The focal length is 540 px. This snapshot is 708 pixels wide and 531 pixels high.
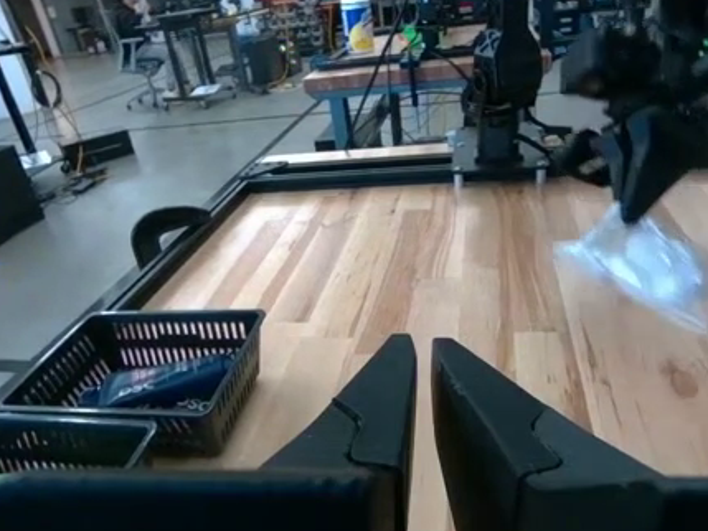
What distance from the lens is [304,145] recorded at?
12.385ft

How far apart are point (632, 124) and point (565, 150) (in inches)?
3.60

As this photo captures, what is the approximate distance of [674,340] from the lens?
1.278ft

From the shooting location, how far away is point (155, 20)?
4889 mm

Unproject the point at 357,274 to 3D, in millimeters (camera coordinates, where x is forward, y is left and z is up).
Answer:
(550, -4, -9)

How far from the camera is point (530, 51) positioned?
638mm

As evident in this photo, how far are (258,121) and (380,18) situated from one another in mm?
2927

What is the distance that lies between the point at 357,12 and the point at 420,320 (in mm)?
1833

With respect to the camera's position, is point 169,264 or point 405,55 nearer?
point 169,264

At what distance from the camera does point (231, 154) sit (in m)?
4.093

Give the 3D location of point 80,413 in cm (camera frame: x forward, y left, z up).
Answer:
(33.1, 16.8, -9.1)

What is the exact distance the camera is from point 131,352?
0.440m

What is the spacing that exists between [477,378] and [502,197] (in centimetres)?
61.7

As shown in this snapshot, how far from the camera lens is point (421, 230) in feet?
2.034

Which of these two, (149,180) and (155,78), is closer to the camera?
(149,180)

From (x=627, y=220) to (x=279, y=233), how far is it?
41.3 cm

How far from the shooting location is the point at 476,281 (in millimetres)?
507

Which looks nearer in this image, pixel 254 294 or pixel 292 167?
pixel 254 294

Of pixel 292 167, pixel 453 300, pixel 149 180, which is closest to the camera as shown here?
pixel 453 300

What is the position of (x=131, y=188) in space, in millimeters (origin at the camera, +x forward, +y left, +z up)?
(3815, 1562, 538)

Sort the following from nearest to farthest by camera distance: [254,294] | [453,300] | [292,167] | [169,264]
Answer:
1. [453,300]
2. [254,294]
3. [169,264]
4. [292,167]

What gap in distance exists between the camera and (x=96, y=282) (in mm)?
2605

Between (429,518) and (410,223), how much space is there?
400 millimetres
